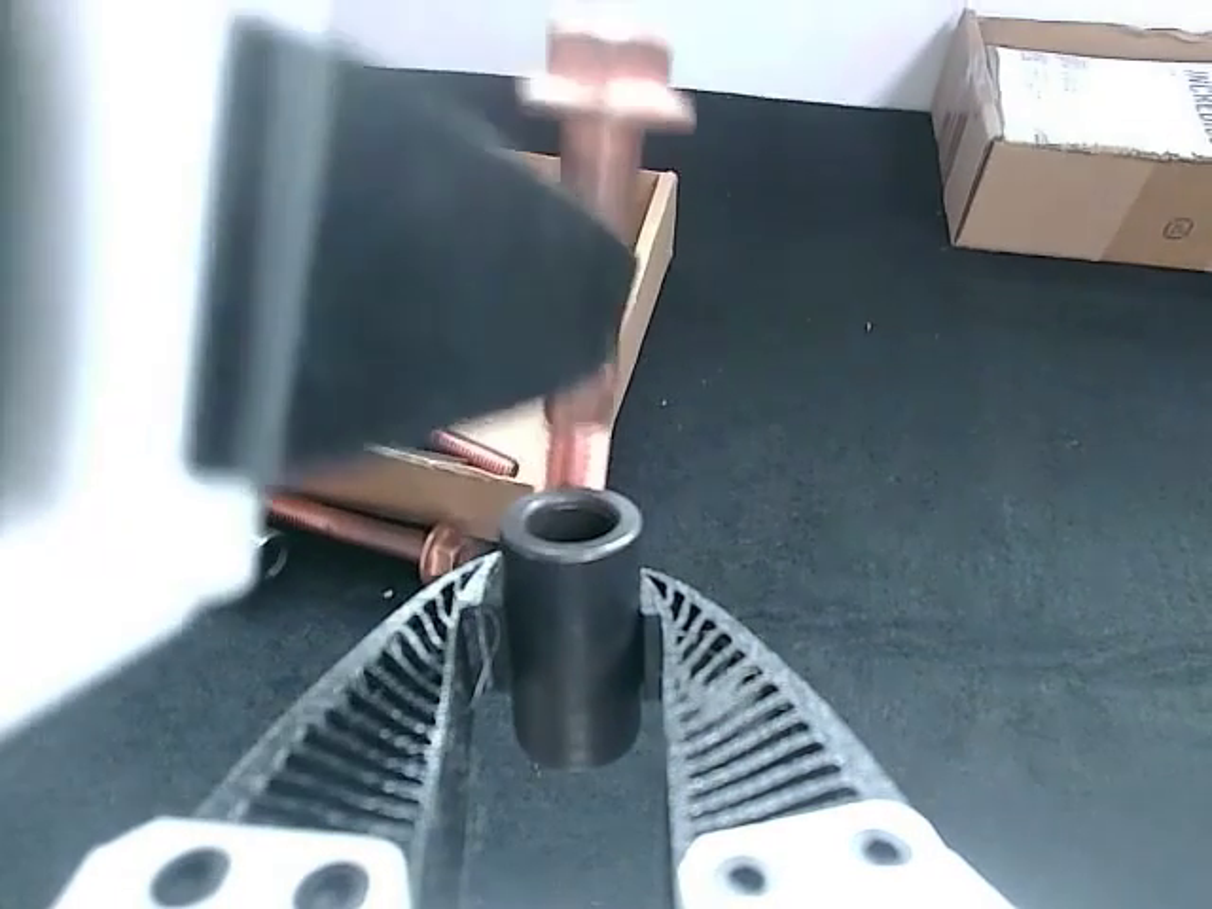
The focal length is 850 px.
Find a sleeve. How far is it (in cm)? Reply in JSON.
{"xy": [569, 627], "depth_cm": 11.5}
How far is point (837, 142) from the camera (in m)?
0.422
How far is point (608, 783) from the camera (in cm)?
22.8
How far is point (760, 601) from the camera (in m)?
0.262
